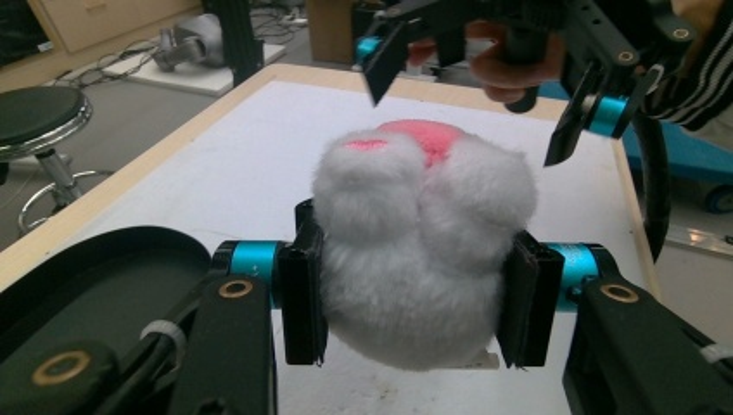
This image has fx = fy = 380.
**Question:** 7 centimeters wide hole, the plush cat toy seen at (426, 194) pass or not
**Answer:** Yep

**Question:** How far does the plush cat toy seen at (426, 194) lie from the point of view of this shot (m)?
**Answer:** 0.081

